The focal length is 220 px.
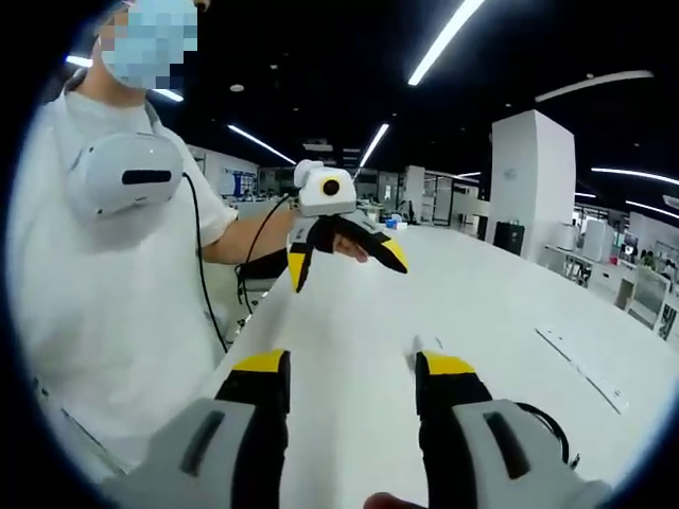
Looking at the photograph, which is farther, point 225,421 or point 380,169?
point 380,169

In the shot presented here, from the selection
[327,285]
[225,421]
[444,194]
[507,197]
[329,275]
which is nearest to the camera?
[225,421]

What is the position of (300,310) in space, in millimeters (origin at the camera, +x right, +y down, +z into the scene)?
(-95, 103, 414)

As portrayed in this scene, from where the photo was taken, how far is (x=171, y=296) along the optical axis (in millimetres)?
230

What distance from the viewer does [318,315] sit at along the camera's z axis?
402mm

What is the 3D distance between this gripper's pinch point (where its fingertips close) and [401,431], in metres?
0.14

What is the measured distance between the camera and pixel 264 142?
454.0 centimetres

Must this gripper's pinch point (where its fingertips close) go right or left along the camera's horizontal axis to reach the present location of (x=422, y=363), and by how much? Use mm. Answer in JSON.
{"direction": "right", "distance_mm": 24}

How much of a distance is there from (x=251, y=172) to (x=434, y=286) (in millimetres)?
6028

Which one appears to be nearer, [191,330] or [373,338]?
[191,330]

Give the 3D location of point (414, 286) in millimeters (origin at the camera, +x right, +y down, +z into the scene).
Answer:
(167, 79, 567)

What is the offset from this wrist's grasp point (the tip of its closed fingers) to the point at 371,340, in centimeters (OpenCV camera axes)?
(2.2, 7.8, 20.7)

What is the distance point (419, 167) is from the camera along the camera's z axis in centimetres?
508.1

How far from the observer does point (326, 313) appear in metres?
0.41

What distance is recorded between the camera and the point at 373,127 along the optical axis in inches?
156.90

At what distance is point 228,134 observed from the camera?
3.77 meters

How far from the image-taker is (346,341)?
0.33 metres

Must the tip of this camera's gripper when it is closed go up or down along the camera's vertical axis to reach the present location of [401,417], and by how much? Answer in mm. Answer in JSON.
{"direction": "down", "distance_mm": 118}

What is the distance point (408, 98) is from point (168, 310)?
3.66 meters

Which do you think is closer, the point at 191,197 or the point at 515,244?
the point at 191,197

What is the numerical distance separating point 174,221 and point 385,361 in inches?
14.66

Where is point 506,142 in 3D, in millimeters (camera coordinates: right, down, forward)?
(2315, -1695, 2406)

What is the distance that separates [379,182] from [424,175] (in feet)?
3.83

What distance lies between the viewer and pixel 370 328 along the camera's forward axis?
1.216 ft

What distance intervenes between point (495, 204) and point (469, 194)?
2.32 metres

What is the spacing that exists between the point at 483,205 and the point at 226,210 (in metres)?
3.82

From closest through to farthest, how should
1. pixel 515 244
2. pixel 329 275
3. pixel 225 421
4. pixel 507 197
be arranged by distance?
pixel 225 421 → pixel 329 275 → pixel 515 244 → pixel 507 197
